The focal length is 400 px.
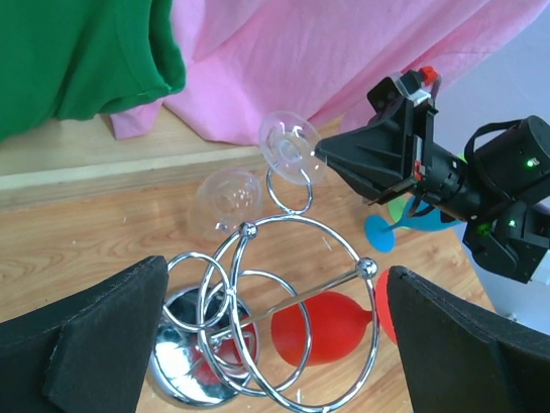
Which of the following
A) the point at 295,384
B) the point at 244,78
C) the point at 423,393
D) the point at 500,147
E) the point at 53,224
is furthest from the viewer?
the point at 244,78

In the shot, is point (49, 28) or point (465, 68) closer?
point (49, 28)

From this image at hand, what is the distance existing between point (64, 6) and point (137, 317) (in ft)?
0.798

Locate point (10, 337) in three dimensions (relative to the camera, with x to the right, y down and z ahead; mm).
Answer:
(-48, 24, 71)

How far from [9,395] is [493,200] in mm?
438

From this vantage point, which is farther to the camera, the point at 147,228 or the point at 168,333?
the point at 147,228

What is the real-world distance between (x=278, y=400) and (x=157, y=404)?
0.250 meters

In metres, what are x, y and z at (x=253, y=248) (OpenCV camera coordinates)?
(-0.031, 0.062, 0.573)

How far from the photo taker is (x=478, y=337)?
0.080m

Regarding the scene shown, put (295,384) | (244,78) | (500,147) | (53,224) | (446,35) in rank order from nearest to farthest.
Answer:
(500,147), (53,224), (446,35), (295,384), (244,78)

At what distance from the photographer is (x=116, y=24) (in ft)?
0.882

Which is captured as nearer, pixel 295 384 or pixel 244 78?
pixel 295 384

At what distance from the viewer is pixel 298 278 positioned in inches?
23.38

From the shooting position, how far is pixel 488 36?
0.452m

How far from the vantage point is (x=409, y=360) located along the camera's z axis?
0.395 ft

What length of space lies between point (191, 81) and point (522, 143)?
437 millimetres

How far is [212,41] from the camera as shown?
22.90 inches

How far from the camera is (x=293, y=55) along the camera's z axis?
22.54 inches

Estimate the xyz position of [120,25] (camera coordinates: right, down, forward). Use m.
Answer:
(-0.104, -0.122, 0.268)

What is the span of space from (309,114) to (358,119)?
0.075 meters

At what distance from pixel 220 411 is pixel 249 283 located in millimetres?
165

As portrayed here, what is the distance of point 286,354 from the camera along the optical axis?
0.437 m

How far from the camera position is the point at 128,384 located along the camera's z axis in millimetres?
113
